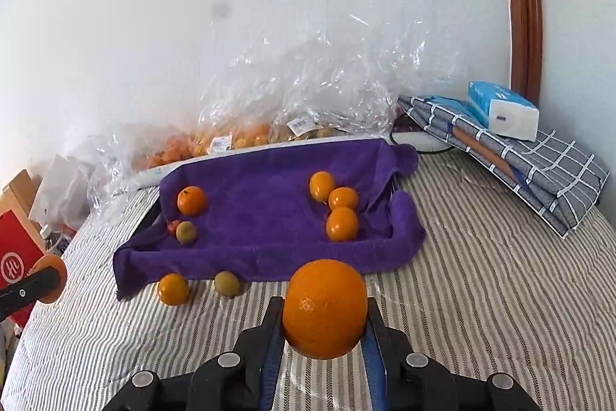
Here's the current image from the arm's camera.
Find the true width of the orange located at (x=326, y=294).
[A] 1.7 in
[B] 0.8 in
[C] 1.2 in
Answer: C
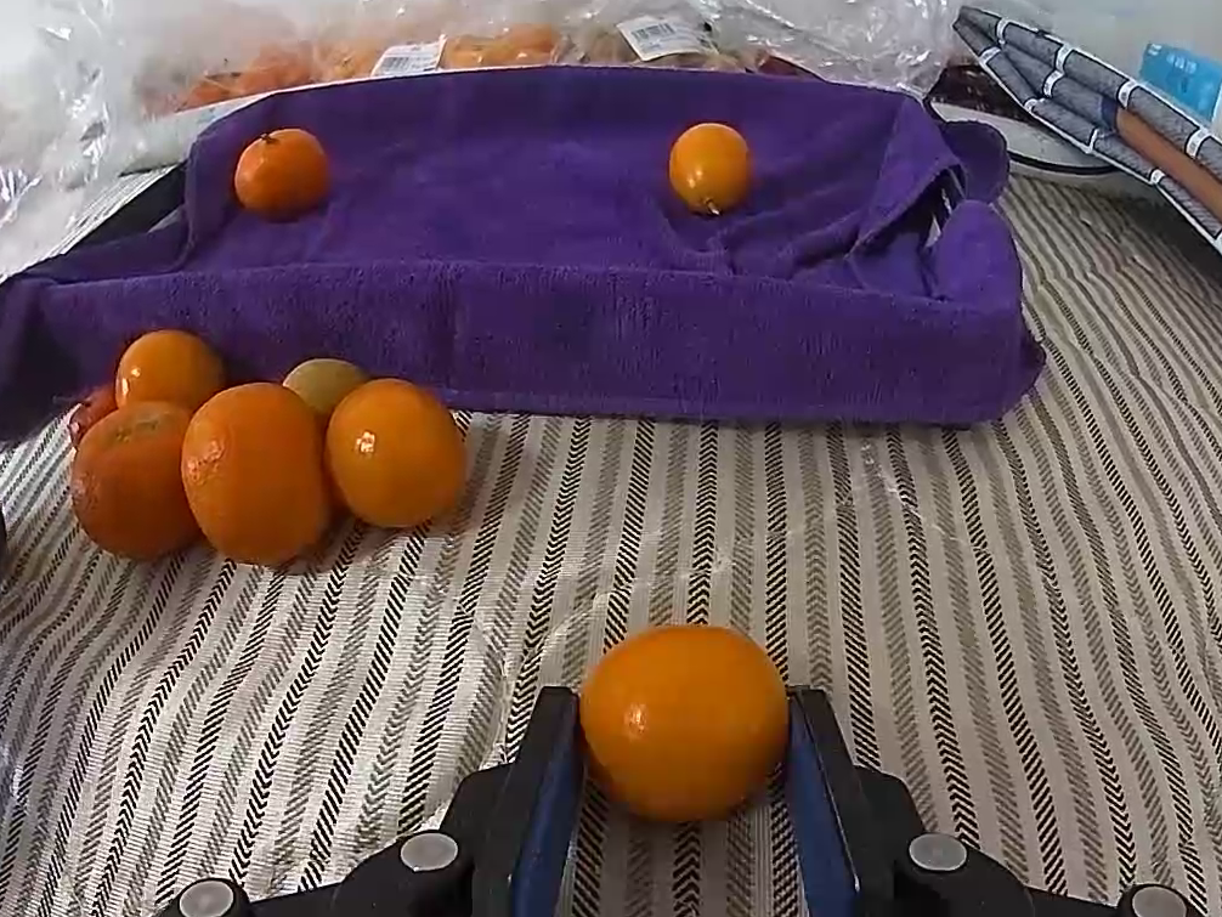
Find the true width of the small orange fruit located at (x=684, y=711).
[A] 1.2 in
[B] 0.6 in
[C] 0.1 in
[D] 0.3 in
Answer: A
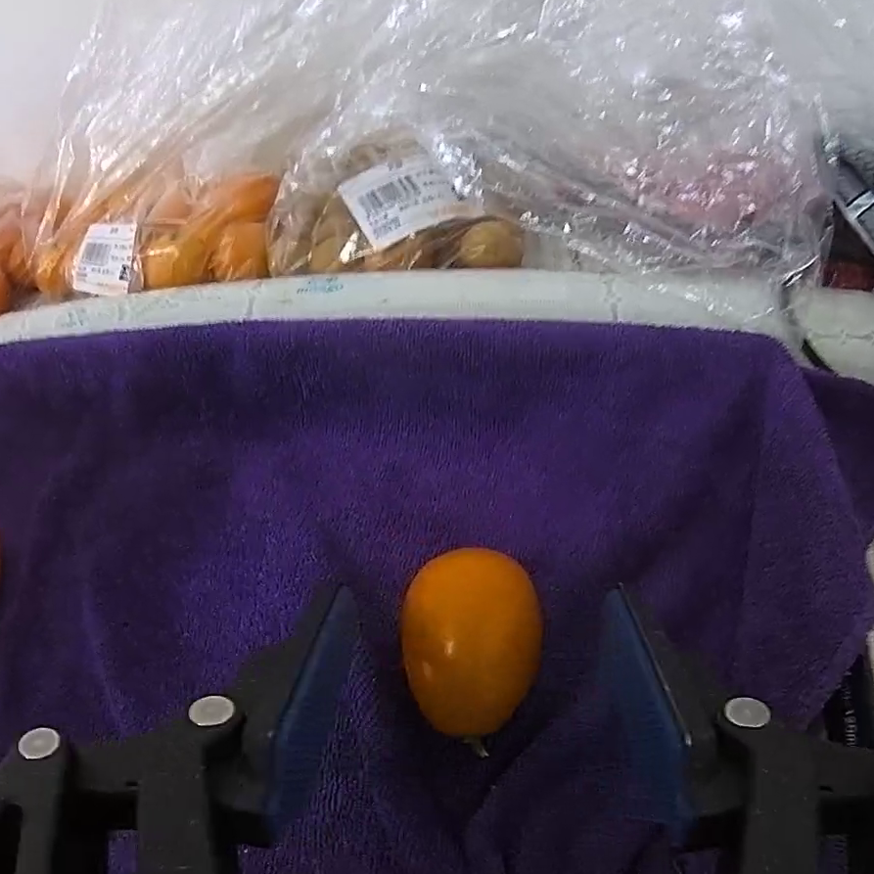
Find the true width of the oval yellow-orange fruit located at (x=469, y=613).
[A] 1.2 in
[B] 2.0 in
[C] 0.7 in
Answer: A
